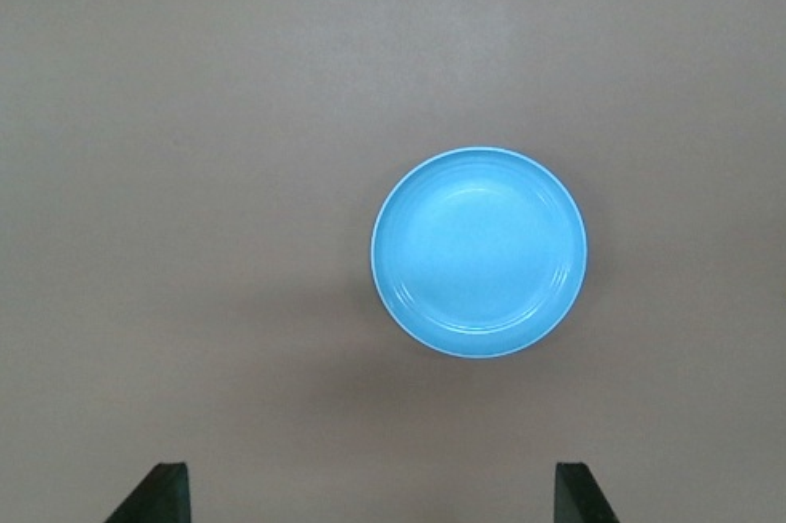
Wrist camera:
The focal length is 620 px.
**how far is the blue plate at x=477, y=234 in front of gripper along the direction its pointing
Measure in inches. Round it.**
17 inches

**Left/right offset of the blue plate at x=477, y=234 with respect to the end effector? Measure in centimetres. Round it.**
Right: 7 centimetres

